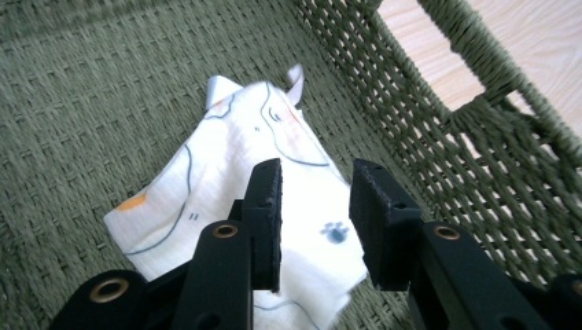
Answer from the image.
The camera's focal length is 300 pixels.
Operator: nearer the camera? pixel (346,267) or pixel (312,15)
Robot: Pixel (346,267).
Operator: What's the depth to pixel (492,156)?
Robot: About 16.6cm.
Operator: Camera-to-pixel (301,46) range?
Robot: About 25.5cm.
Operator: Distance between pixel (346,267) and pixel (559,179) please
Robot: About 11.9cm.
